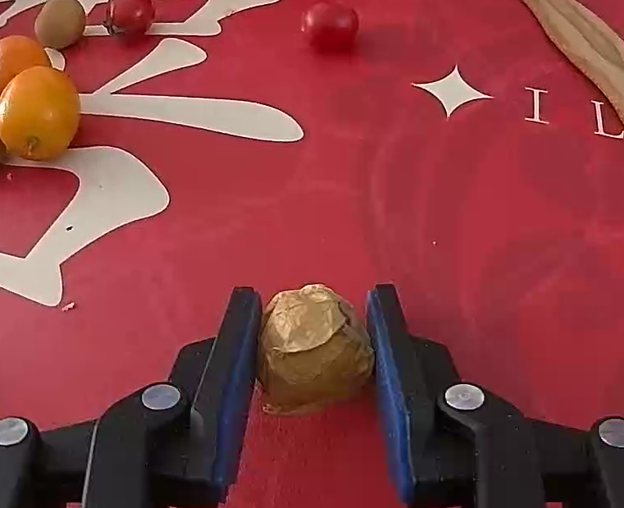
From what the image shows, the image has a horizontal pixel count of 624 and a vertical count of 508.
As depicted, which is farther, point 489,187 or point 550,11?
point 550,11

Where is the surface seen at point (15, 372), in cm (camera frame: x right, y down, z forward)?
(-8.9, 3.9, 13.2)

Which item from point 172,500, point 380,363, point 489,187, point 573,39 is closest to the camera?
point 172,500

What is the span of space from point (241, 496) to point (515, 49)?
18.6 centimetres

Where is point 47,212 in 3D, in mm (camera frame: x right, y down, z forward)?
(-93, -12, 162)

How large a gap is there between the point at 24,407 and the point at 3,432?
0.072 meters

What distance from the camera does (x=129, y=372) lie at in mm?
131

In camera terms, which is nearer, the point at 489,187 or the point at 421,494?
the point at 421,494

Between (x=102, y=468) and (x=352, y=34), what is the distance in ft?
0.566

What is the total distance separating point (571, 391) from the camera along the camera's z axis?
0.116 meters

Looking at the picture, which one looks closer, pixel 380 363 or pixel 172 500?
pixel 172 500

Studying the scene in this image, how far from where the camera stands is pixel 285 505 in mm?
111

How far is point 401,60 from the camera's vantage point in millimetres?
184

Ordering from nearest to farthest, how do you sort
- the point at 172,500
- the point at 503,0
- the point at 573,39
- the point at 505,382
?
1. the point at 172,500
2. the point at 505,382
3. the point at 573,39
4. the point at 503,0

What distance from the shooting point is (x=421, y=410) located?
3.09 inches

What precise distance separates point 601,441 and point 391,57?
161mm

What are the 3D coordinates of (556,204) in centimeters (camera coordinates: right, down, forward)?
(7.6, -1.3, 14.4)

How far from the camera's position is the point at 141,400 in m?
0.078

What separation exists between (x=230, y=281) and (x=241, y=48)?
10.8 centimetres

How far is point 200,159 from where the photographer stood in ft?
0.548

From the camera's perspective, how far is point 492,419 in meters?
0.073

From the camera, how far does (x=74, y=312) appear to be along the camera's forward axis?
14.1 cm

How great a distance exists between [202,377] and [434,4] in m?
0.191
